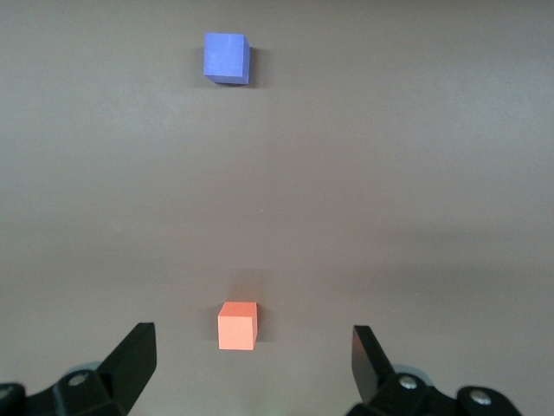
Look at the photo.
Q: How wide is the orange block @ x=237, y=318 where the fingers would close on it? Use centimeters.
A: Probably around 7cm.
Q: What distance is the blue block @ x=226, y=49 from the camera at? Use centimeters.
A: The camera is 49cm from the blue block @ x=226, y=49.
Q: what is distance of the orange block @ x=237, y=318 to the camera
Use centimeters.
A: Roughly 58cm from the viewpoint.
